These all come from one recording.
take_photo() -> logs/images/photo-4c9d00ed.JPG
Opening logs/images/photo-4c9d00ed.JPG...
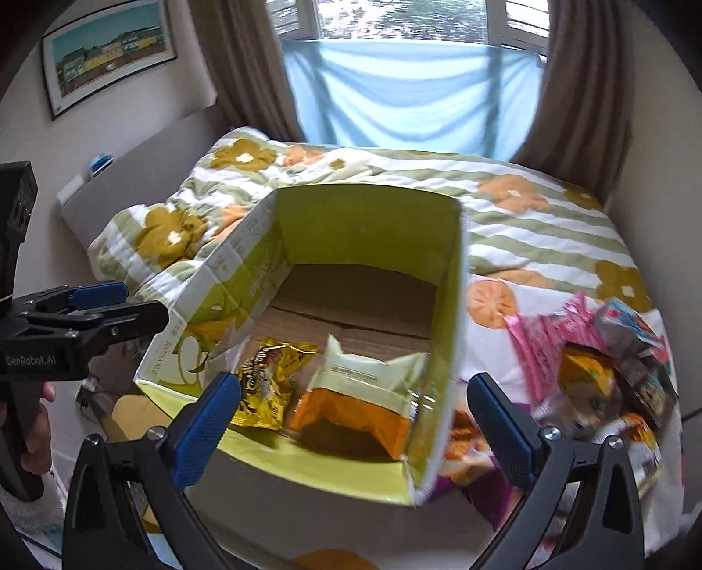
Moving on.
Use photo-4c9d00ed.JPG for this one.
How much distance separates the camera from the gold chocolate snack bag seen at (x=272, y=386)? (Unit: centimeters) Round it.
27
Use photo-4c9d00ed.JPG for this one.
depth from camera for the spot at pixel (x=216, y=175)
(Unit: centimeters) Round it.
100
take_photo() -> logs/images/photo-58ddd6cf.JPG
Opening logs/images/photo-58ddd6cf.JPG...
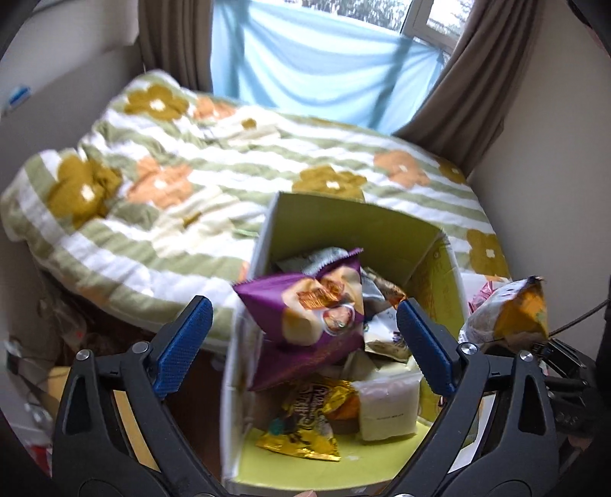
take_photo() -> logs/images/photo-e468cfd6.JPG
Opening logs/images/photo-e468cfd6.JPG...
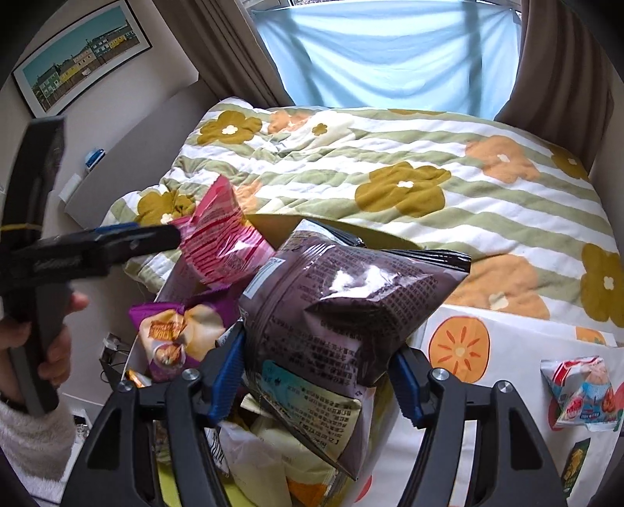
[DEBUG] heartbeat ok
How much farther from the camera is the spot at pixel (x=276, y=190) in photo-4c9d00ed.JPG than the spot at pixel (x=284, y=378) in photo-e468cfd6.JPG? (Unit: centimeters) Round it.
26
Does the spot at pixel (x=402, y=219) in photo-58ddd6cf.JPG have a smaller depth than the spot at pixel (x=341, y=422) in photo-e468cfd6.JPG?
No
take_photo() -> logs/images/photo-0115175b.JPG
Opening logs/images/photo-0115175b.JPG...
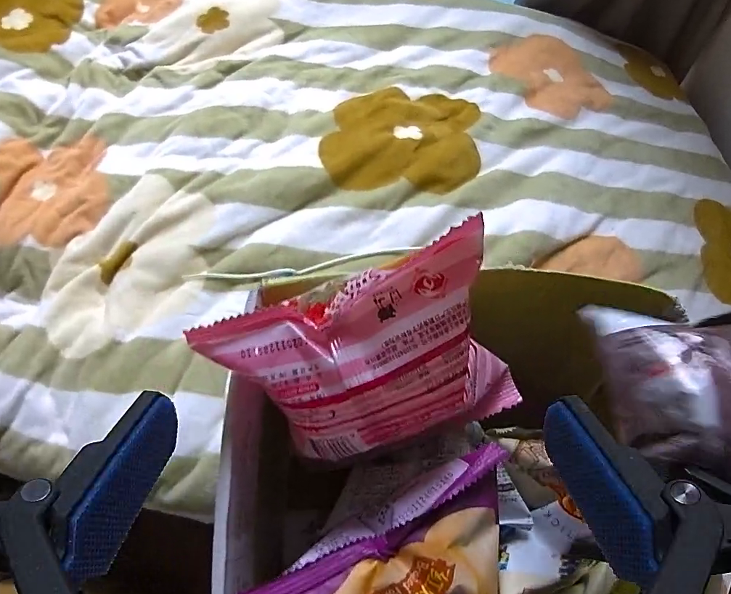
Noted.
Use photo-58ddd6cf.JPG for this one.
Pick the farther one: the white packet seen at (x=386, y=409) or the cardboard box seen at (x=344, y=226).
cardboard box
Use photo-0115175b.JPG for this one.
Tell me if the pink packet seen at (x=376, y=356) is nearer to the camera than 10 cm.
No
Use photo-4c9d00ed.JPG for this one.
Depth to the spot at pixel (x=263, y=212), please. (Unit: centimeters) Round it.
35
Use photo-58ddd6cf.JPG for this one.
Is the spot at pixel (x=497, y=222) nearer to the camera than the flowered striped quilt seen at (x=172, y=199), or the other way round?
flowered striped quilt seen at (x=172, y=199)
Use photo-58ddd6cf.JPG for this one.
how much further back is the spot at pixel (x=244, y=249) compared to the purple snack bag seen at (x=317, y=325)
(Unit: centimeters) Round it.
45
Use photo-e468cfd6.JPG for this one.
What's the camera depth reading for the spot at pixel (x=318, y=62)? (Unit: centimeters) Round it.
102
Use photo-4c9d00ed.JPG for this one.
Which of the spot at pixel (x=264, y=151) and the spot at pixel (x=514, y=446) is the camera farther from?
spot at pixel (x=264, y=151)
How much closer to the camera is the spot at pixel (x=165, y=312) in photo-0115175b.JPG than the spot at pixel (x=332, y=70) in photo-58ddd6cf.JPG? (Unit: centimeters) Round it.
59
